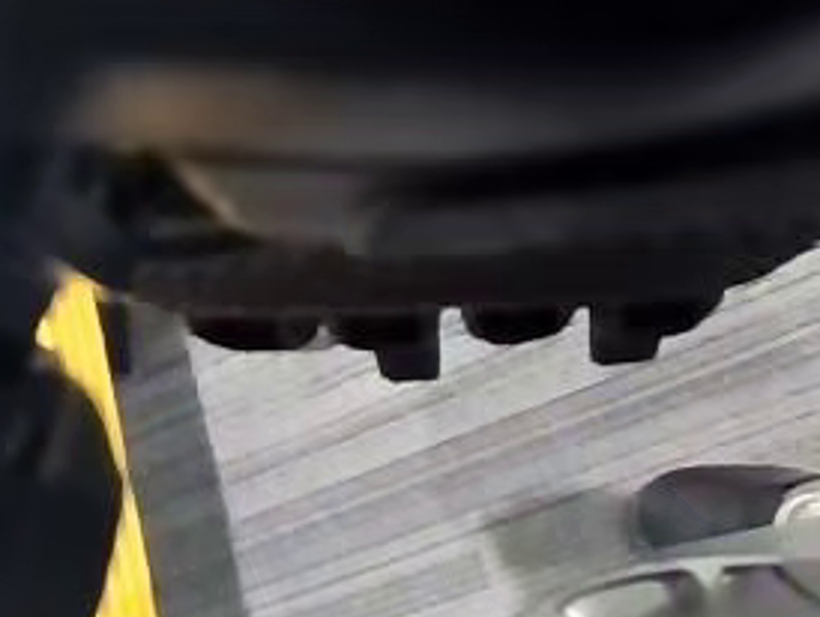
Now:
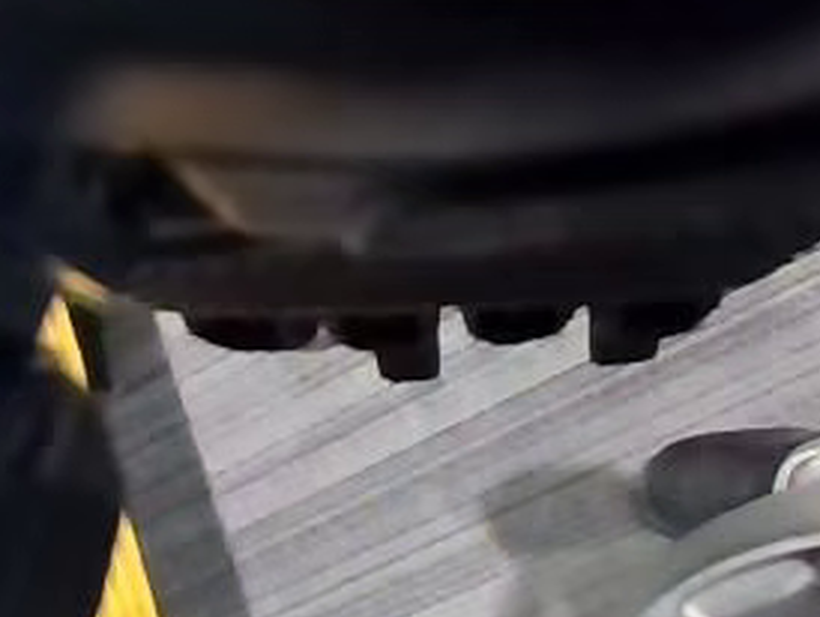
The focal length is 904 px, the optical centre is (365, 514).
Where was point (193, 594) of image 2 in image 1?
[191, 580]
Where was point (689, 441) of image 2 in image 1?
[684, 471]
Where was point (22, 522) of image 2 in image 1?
on the gripper
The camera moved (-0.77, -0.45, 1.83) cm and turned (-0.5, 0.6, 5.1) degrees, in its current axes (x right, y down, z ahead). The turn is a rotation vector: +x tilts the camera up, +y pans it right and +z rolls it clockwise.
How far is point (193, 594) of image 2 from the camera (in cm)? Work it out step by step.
In image 1: (191, 580)
Lens distortion: small
Corrected for the turn = (191, 580) rotated by (0.5, -0.6, -5.1) degrees = (188, 588)
Parallax in y = 588 − 594 = -6 px, too small to triangulate
Depth by eye ≈ 72.0 cm
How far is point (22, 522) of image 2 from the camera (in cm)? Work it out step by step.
In image 1: it moves with the camera, so can't triangulate
Depth by eye ≈ 4.9 cm
